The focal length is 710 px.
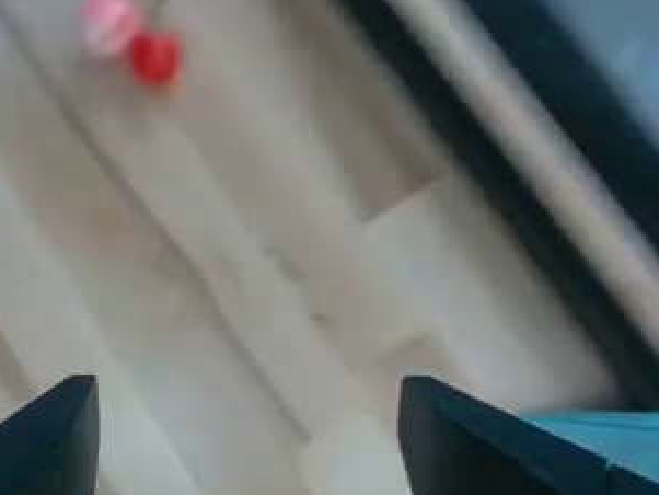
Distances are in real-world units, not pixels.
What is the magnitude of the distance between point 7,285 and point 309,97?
178 mm

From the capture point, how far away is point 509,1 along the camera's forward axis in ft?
2.39

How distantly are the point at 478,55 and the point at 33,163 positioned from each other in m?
0.22

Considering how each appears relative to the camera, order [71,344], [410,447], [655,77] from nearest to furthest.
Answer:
[410,447], [71,344], [655,77]

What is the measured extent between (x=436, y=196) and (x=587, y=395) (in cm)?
11.1

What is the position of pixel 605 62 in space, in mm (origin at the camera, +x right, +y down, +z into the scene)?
(425, -290, 1233)

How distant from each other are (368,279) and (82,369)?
147 millimetres

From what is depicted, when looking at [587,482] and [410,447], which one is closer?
[587,482]

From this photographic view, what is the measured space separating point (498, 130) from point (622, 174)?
41.0 centimetres

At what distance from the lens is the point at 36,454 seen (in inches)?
2.79

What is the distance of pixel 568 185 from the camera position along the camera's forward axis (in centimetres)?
34.1

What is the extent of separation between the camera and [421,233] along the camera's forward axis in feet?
1.13

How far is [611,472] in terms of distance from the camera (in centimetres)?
8.1

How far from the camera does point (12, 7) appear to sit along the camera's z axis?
35.5 centimetres

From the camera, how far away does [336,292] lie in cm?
34.2

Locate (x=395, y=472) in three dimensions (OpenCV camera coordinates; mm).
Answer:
(29, 103, 334)

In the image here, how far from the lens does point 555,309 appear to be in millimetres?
343

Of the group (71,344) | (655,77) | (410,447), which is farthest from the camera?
(655,77)

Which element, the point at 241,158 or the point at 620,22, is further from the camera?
the point at 620,22

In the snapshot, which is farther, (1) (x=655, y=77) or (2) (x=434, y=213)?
(1) (x=655, y=77)

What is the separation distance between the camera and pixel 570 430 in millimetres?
327

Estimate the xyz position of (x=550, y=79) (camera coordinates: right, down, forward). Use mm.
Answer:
(200, -154, 716)

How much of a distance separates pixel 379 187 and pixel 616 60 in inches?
39.98
